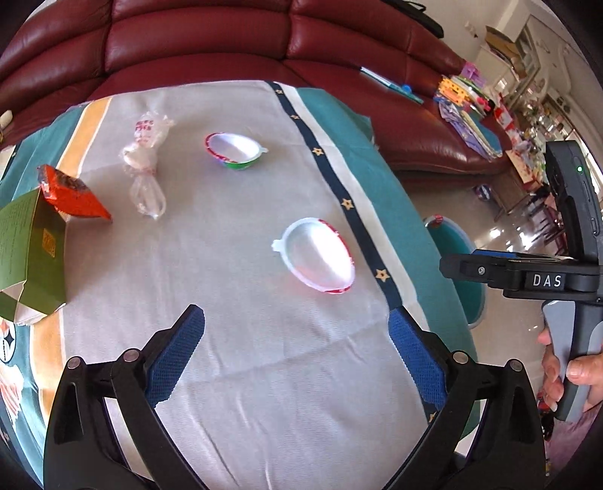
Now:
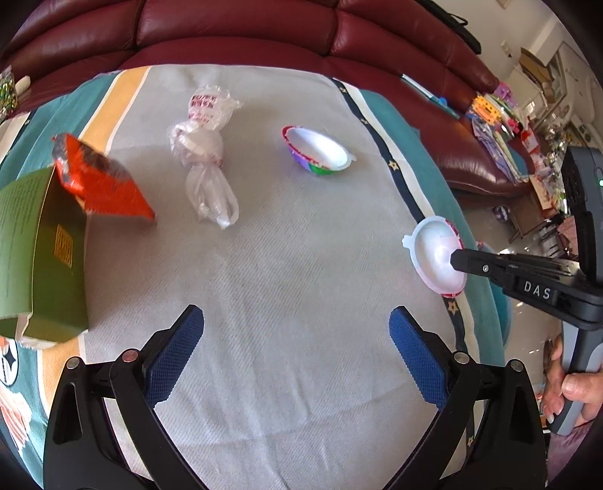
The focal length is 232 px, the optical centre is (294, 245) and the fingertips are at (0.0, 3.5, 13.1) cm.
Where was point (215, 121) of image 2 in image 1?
[153, 140]
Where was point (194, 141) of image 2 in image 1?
[133, 159]
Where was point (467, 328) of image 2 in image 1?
[405, 295]
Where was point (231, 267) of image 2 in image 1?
[161, 247]
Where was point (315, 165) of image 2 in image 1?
[227, 161]
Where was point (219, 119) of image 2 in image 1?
[156, 138]
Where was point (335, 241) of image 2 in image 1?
[246, 221]
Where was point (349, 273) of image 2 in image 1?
[257, 247]
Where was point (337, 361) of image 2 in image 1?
[246, 322]
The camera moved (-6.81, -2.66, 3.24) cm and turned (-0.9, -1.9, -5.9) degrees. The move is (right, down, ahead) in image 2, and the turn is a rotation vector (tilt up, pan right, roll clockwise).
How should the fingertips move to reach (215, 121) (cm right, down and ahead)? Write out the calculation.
Match in image 1: (153, 140)
Lens distortion: too large to triangulate
Estimated depth ≈ 17.3 cm
Right of the camera ≈ -6.9 cm
Down from the camera ≈ -10.8 cm
Offset = (right, down, depth) - fingertips = (-6.9, -10.8, 17.3) - (0.0, 3.5, 13.1) = (-6.9, -14.3, 4.2) cm
Between the fingers? no
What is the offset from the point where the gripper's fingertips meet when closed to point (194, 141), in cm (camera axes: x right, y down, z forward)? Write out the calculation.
Match in image 1: (133, 159)
Lens distortion: too large to triangulate
Estimated depth ≈ 14.5 cm
Right of the camera ≈ -7.3 cm
Down from the camera ≈ -7.5 cm
Offset = (right, down, depth) - fingertips = (-7.3, -7.5, 14.5) - (0.0, 3.5, 13.1) = (-7.3, -11.0, 1.4) cm
Between the fingers? no
